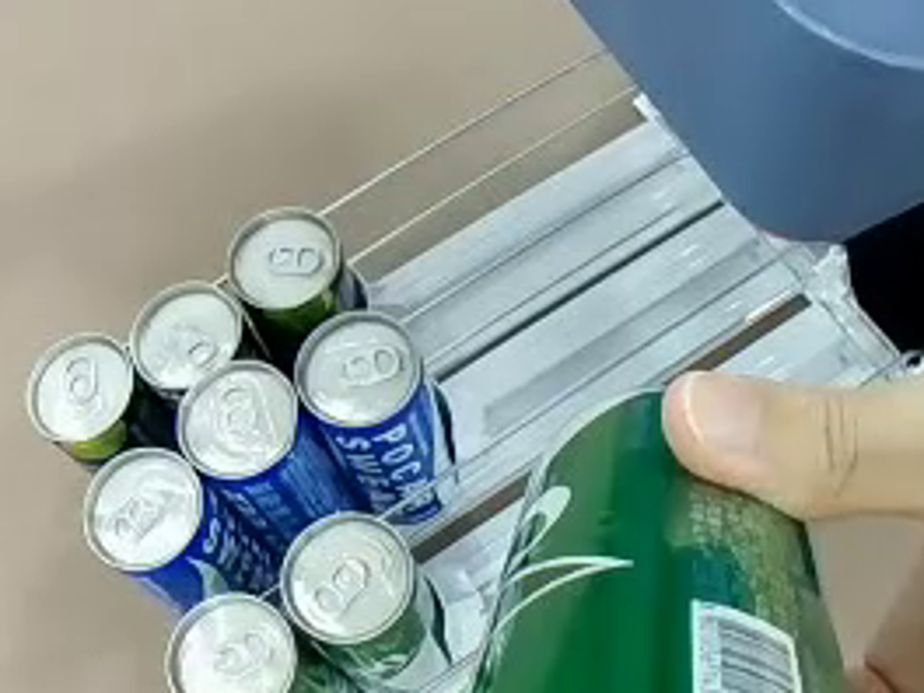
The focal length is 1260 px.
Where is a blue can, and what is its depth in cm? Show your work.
Location: (365, 386)
Opposite edges: (330, 445), (435, 389)
Size in the image = sqrt((435 - 330)^2 + (445 - 389)^2) = 119 px
True size ≈ 4.9 cm
Depth = focal length * true size / size in the image = 1260 * 4.9 / 119 = 51.9 cm
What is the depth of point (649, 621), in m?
0.129
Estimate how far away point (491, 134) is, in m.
0.704
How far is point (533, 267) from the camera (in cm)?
66.8
